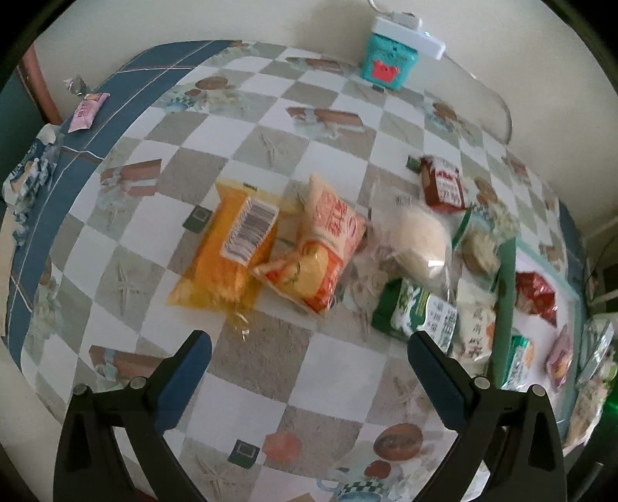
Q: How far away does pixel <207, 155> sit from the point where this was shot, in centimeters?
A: Roughly 21.2 cm from the viewpoint.
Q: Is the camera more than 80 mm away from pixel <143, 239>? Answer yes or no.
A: Yes
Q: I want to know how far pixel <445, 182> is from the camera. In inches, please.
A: Estimated at 8.5 in.
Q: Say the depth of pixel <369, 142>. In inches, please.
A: Close to 9.7 in.
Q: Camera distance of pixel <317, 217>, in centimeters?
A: Roughly 16.4 cm.
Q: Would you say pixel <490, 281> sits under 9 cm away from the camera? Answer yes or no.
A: No
